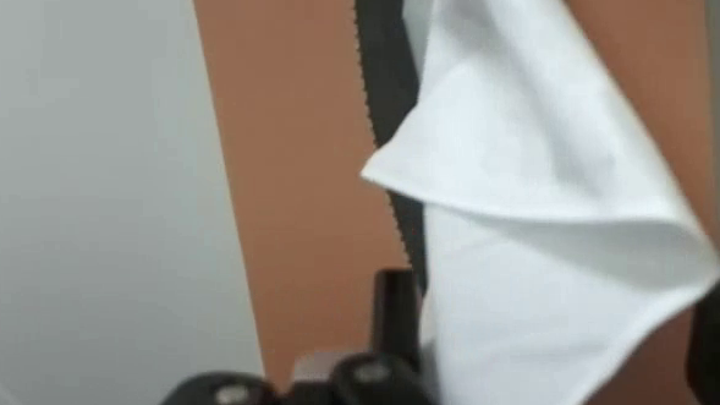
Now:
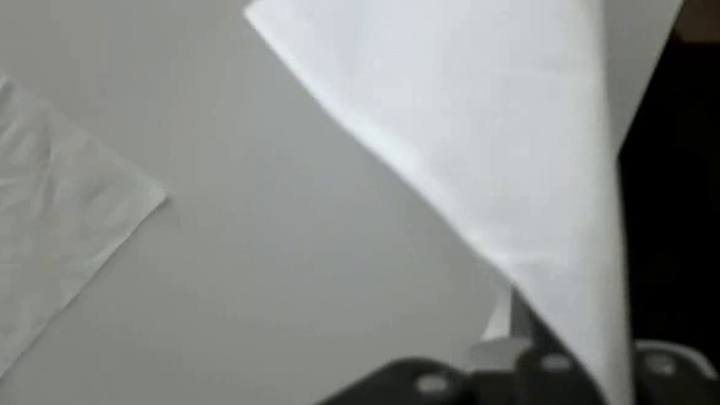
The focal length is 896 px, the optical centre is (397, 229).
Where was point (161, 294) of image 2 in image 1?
out of view
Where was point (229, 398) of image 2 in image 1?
out of view
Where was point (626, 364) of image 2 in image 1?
on the gripper
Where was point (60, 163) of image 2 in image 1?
out of view
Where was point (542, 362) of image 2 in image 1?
on the gripper
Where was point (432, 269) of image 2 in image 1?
out of view
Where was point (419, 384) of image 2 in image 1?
on the gripper
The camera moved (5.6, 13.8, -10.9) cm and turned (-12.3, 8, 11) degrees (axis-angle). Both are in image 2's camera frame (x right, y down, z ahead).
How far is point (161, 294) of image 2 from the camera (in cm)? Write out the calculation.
Same point in image 1: out of view, so can't triangulate
Depth by eye ≈ 54.9 cm
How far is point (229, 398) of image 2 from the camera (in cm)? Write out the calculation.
Same point in image 1: out of view, so can't triangulate
Depth by eye ≈ 59.1 cm
